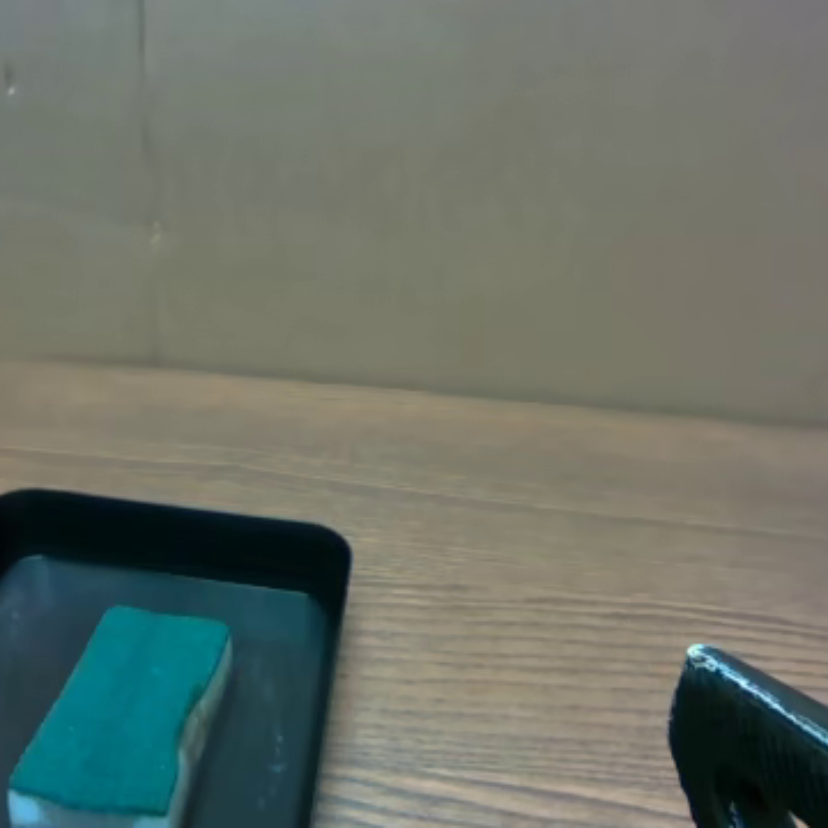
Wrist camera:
Right now, the black tray at (54, 555) is 33.1 centimeters from the gripper tips.
Along the camera's viewing axis, the sponge at (104, 769) is 25.3 centimeters out.
To aim the arm at the sponge at (104, 769), jog it 7.1 centimeters to the left and 14.5 centimeters down.
